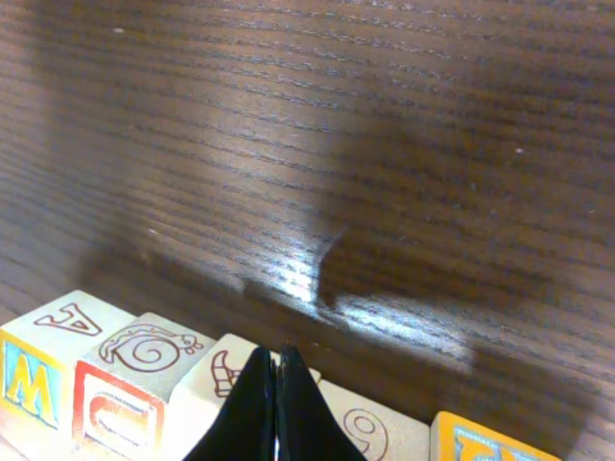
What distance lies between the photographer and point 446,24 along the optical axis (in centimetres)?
9.0

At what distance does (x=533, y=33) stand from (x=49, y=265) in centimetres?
15.7

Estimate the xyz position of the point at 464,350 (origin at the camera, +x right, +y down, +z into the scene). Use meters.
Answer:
(0.038, 0.029, 0.106)

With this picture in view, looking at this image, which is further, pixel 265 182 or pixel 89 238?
pixel 89 238

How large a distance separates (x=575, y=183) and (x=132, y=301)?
12.5 cm

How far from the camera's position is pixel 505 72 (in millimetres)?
89

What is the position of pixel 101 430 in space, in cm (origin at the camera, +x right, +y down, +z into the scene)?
(-5.6, 5.5, 10.8)

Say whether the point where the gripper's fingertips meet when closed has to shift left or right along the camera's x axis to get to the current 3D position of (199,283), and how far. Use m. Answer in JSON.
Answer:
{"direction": "left", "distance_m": 0.024}

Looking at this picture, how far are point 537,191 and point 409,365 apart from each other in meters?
0.05

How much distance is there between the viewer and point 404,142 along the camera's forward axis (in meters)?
0.10

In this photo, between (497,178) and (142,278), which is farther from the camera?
(142,278)

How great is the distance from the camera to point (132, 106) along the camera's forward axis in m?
0.12

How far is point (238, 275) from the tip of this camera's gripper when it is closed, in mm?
34

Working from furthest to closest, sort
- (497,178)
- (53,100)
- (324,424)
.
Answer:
(53,100) > (497,178) > (324,424)

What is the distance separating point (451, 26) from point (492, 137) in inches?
0.98

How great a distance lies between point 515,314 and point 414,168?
0.04m

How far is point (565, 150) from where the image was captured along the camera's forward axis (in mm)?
89

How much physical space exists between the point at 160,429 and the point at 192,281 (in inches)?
1.64

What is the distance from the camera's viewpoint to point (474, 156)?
0.310ft

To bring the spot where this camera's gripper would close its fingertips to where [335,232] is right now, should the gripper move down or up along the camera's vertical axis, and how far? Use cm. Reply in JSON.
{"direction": "up", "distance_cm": 3.4}

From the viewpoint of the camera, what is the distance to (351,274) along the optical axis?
4.30 inches

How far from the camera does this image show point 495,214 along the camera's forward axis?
0.10m

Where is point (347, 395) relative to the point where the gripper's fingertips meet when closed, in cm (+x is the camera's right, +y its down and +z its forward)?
(2.0, 1.0, 2.0)

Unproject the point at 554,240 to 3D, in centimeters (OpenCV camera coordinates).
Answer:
(5.3, 0.2, 9.4)

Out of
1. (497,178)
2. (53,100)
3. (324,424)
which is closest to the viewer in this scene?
(324,424)

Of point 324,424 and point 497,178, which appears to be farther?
point 497,178

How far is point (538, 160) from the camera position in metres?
0.09
